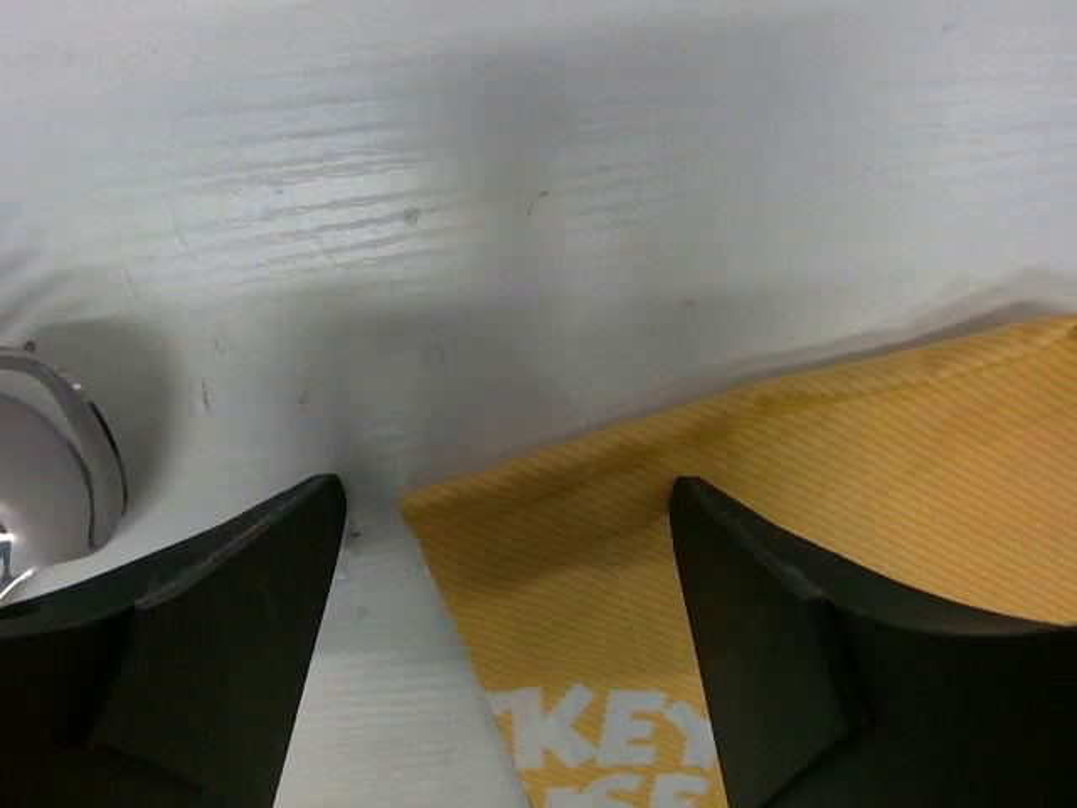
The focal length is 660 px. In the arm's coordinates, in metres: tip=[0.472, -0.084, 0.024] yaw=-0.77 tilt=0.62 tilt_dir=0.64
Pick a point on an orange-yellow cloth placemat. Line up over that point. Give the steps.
Orange-yellow cloth placemat: at (926, 462)
Where the gripper would land: (507, 489)
Gap right in the picture: about 0.097 m
Gap up in the picture: about 0.006 m
Picture right, in the arm's axes = (cos(yaw), sin(yaw)) = (cos(-0.77), sin(-0.77)) = (0.718, -0.696)
Picture up, in the arm's axes = (-sin(yaw), cos(yaw)) = (0.696, 0.718)
Move = gap right * picture right + gap up * picture up = 0.097 * (0.718, -0.696) + 0.006 * (0.696, 0.718) = (0.074, -0.063) m
New position = tip + move = (0.472, -0.084) + (0.074, -0.063) = (0.546, -0.147) m
Length of the move = sqrt(0.074^2 + (-0.063)^2) = 0.097 m
Already lined up (within 0.02 m)? 0.097 >= 0.02, so no
